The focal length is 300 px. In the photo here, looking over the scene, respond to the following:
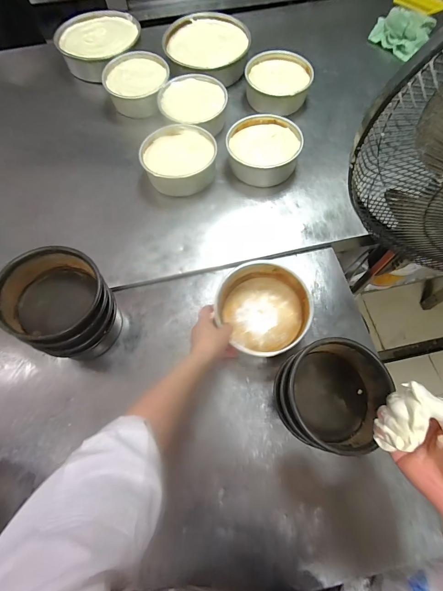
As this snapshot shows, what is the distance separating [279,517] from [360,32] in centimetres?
140.1

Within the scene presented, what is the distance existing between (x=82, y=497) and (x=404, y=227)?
0.52 m

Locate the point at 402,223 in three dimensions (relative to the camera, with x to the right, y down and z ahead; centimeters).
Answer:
(26.4, -10.4, 44.3)

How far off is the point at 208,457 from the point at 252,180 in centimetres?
64.2

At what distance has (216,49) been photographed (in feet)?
2.96

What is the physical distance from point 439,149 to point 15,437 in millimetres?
780

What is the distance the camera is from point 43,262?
55.6 cm

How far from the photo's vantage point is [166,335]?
65.0 cm

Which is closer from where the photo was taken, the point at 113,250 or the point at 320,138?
the point at 113,250

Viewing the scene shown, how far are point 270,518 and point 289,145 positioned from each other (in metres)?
0.77

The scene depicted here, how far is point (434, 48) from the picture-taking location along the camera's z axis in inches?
10.34

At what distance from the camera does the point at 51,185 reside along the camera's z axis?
2.778 feet

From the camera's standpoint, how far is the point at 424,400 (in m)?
0.32

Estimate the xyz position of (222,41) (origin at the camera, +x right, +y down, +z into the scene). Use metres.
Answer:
(0.002, -0.761, 0.913)

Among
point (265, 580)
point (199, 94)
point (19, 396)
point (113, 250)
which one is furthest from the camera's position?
point (199, 94)

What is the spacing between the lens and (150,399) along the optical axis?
0.42 m

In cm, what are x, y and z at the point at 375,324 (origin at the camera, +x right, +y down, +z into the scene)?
(76.4, 14.4, 150.7)

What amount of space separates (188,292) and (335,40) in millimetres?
1015

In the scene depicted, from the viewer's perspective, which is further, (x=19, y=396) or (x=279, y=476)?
(x=19, y=396)

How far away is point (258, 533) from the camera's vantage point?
1.685 ft

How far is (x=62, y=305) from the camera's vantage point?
0.56m

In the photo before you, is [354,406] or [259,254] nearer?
[354,406]

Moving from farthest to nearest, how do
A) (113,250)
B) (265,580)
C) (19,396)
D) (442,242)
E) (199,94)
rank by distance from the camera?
(199,94), (113,250), (19,396), (265,580), (442,242)
